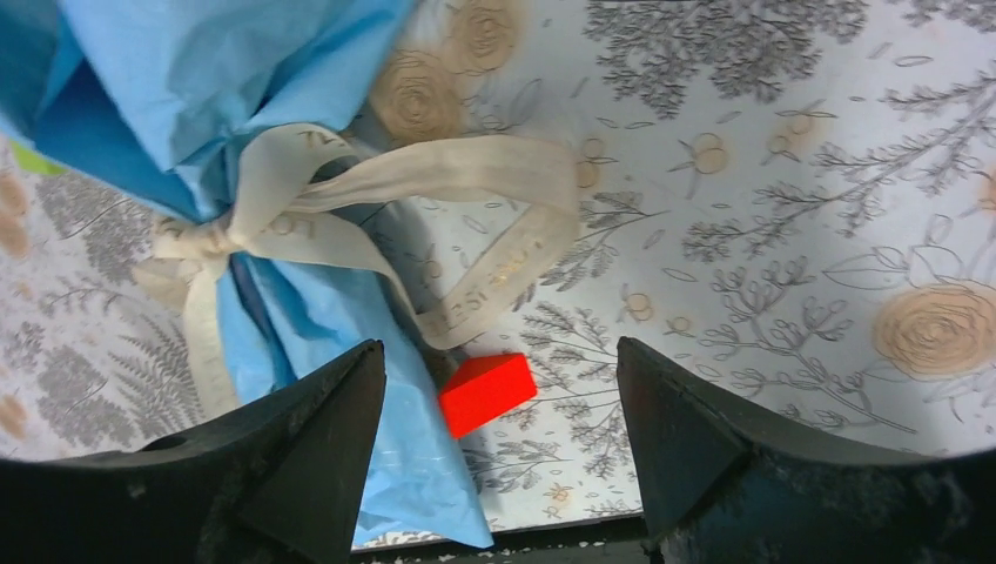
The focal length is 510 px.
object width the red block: 0.03 meters
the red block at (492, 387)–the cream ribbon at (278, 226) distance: 0.12 meters
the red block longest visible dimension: 0.05 meters
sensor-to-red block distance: 0.25 meters
